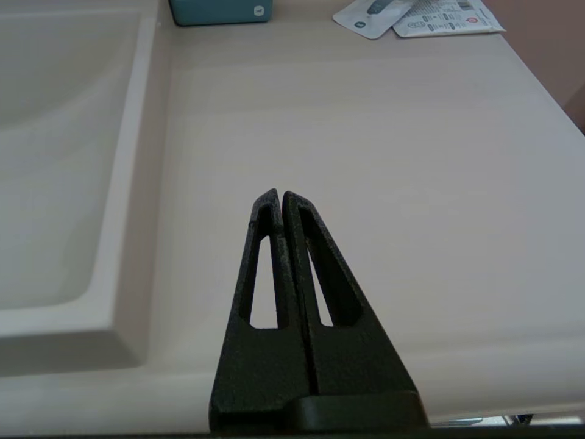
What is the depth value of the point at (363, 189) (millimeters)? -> About 325 millimeters.
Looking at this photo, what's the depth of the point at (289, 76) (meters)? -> About 0.407 meters.
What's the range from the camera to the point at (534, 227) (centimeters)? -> About 31.4 centimeters.
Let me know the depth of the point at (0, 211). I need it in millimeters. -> About 343 millimeters.
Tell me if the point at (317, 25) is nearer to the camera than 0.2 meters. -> No.
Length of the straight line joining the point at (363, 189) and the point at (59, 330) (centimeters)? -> About 23.8 centimeters.
